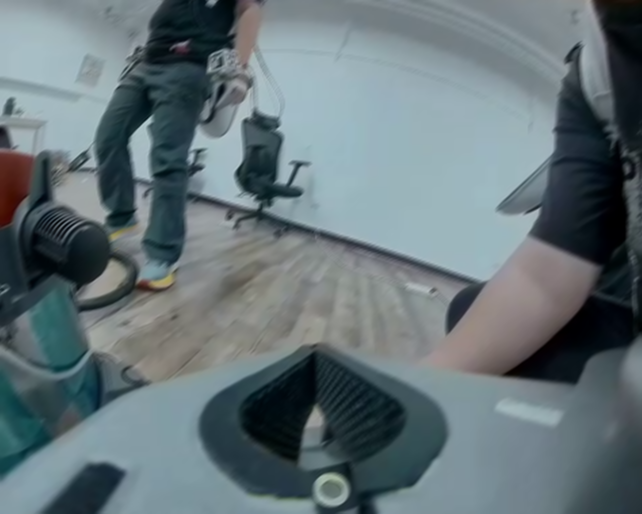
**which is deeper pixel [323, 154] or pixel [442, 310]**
Pixel [323, 154] is farther.

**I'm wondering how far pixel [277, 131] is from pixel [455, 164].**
It's about 202 cm.

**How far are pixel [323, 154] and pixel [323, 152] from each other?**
Roughly 3 cm in a straight line.

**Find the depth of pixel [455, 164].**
The camera is 192 cm from pixel [455, 164].

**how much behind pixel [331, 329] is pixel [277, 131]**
By about 129 cm.

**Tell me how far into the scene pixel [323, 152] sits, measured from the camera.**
About 214 cm from the camera.

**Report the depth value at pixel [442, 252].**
That's 219 cm.

